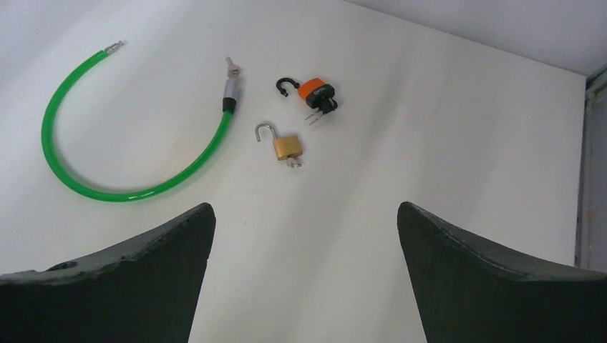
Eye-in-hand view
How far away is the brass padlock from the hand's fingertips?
The brass padlock lies roughly 0.302m from the fingertips.

